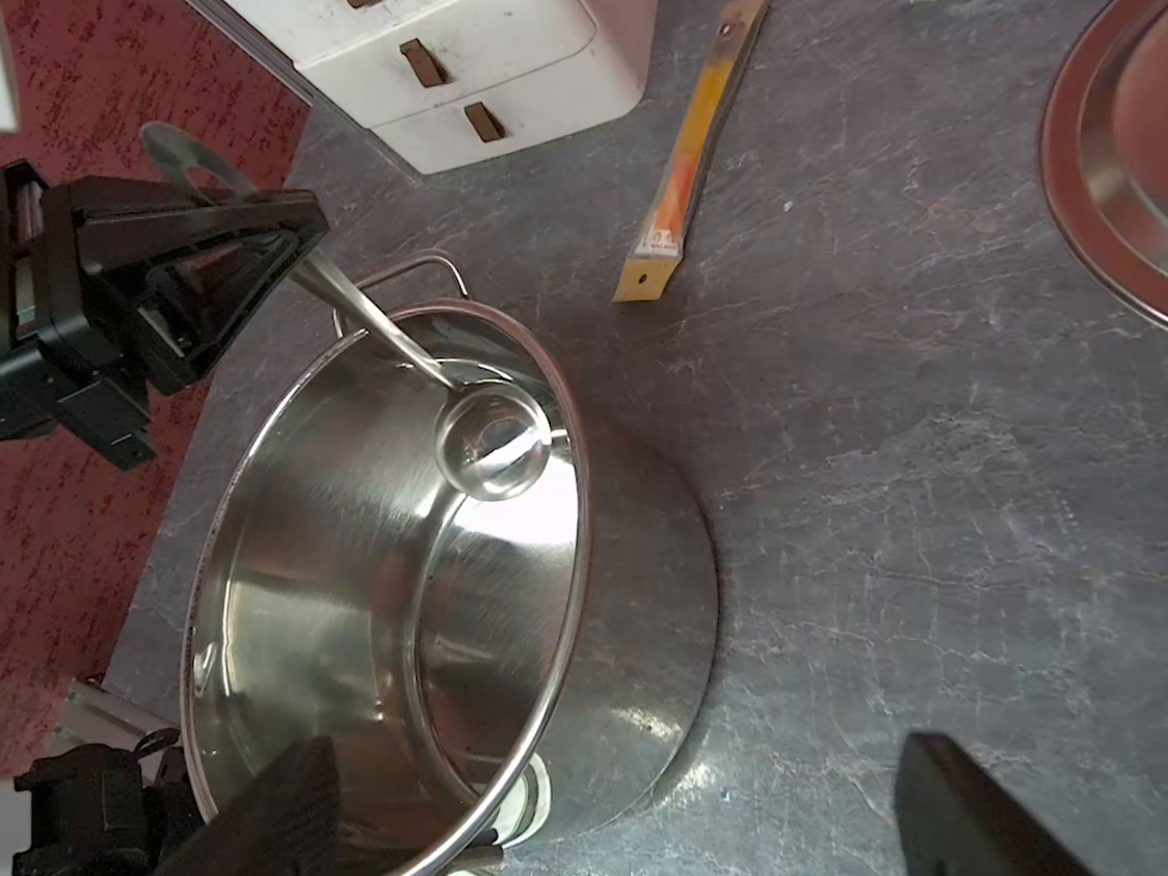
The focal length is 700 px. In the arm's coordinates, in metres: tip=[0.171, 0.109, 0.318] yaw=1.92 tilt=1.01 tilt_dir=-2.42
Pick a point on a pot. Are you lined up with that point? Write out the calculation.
Pot: pixel (490, 642)
Going straight down, the gripper lands at: (930, 761)
Error right in the picture ≈ -0.264 m
Error up in the picture ≈ 0.063 m
Picture right, in the arm's axes = (cos(yaw), sin(yaw)) = (cos(1.92), sin(1.92)) = (-0.342, 0.940)
Picture up, in the arm's axes = (-sin(yaw), cos(yaw)) = (-0.940, -0.342)
Move = error right · picture right + error up · picture up = -0.264 · (-0.342, 0.940) + 0.063 · (-0.940, -0.342) = (0.031, -0.270) m
Target = tip + move = (0.171, 0.109) + (0.031, -0.270) = (0.202, -0.161) m
Length of the move = √(0.031² + (-0.270)²) = 0.272 m
Lined up (within 0.02 m)? 0.272 ≥ 0.02, so no
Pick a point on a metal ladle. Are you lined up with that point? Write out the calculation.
Metal ladle: pixel (490, 434)
Going straight down, the gripper lands at: (930, 761)
Error right in the picture ≈ -0.248 m
Error up in the picture ≈ 0.188 m
Picture right, in the arm's axes = (cos(yaw), sin(yaw)) = (cos(1.92), sin(1.92)) = (-0.342, 0.940)
Picture up, in the arm's axes = (-sin(yaw), cos(yaw)) = (-0.940, -0.342)
Move = error right · picture right + error up · picture up = -0.248 · (-0.342, 0.940) + 0.188 · (-0.940, -0.342) = (-0.092, -0.297) m
Target = tip + move = (0.171, 0.109) + (-0.092, -0.297) = (0.079, -0.188) m
Length of the move = √((-0.092)² + (-0.297)²) = 0.311 m
Lined up (within 0.02 m)? 0.311 ≥ 0.02, so no
